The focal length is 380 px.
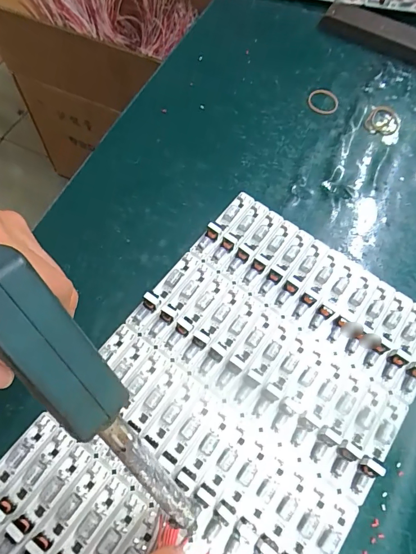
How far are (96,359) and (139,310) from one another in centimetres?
11.9

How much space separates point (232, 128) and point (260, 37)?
13.5 centimetres

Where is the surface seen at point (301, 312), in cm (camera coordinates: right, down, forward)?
(6.9, 2.6, 28.0)

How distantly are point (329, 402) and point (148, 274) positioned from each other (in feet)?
0.53

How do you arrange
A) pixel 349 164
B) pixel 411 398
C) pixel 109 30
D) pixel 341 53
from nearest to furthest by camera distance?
pixel 411 398 < pixel 349 164 < pixel 341 53 < pixel 109 30

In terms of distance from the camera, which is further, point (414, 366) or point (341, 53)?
point (341, 53)

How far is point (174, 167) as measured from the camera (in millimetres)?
335

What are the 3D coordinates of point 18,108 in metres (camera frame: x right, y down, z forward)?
(-0.644, -0.575, 1.282)

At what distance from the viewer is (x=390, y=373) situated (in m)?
0.26

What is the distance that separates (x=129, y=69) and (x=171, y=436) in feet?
2.28

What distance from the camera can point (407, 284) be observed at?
29.8cm

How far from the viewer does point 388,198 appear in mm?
330

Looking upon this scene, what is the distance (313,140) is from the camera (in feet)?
1.16

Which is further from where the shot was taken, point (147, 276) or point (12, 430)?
point (147, 276)

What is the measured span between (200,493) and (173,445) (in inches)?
1.29

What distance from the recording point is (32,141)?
129.9 cm

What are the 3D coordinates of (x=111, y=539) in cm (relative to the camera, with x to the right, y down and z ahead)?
(-5.5, 14.9, 21.4)

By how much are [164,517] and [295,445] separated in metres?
0.09

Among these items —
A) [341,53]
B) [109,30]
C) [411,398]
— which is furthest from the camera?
[109,30]

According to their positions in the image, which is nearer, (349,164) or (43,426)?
(43,426)

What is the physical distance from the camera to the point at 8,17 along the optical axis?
73.0cm

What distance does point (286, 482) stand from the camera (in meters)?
0.24

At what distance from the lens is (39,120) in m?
1.02
